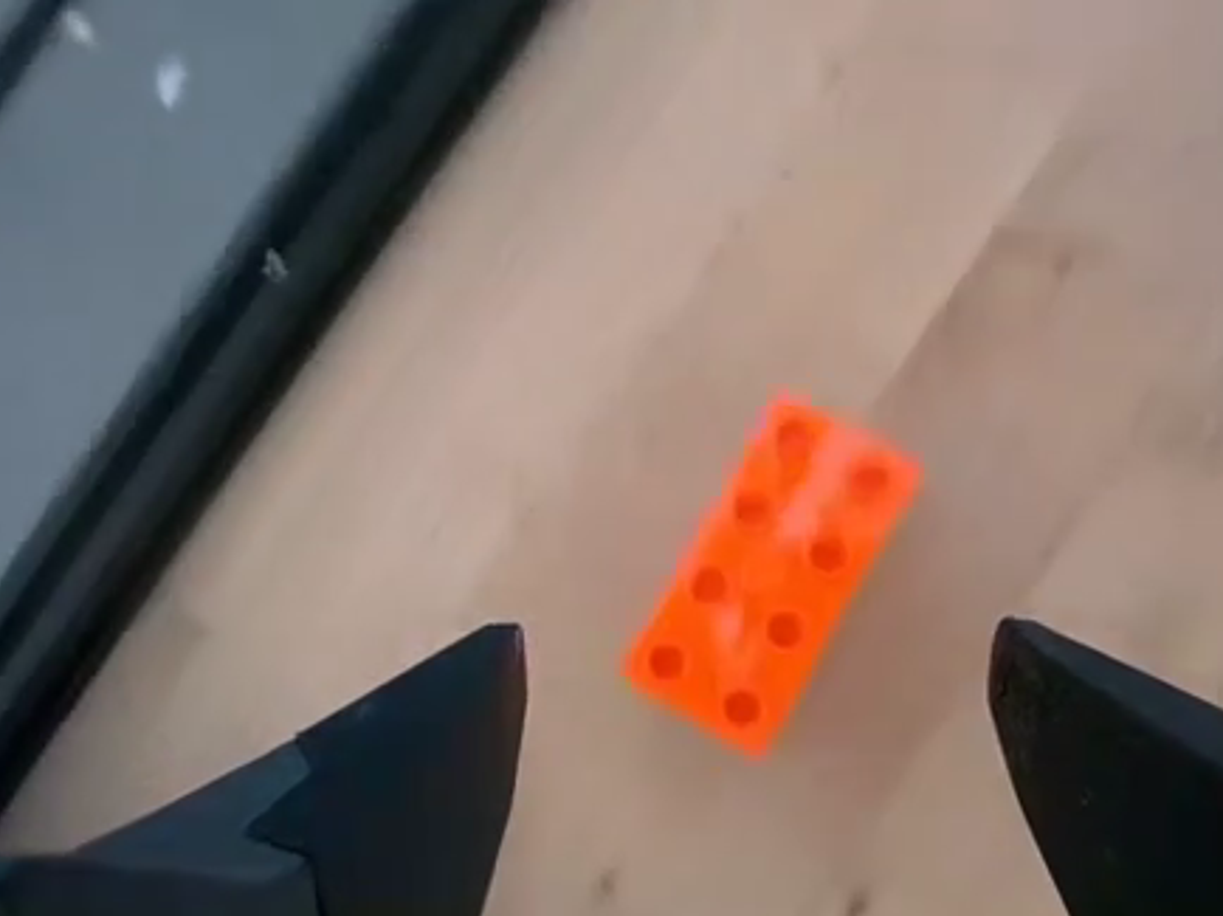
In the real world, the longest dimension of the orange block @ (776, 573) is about 6.2 centimetres.
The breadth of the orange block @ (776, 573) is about 3.0 centimetres.
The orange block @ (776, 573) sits 16.7 centimetres from the camera.
